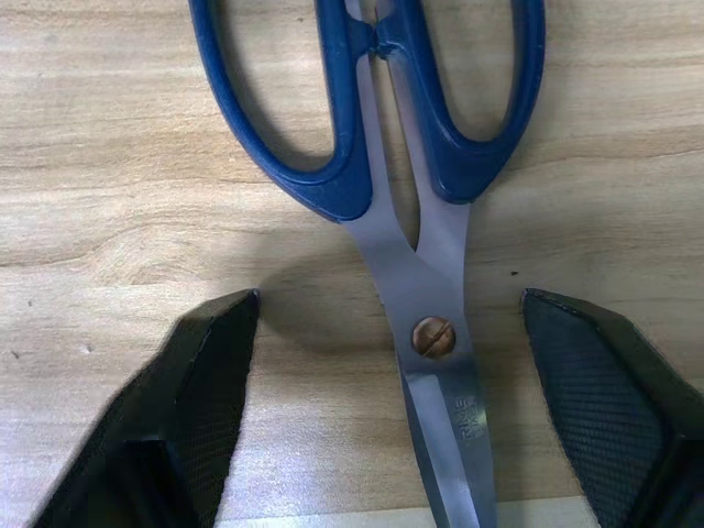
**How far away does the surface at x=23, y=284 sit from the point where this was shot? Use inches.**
It's roughly 4.2 inches from the lens.

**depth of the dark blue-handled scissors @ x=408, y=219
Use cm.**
It's roughly 10.4 centimetres from the lens.

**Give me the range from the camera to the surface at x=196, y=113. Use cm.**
About 10.6 centimetres from the camera.

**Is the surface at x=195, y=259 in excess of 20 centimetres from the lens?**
No.

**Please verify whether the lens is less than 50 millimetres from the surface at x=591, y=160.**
No.

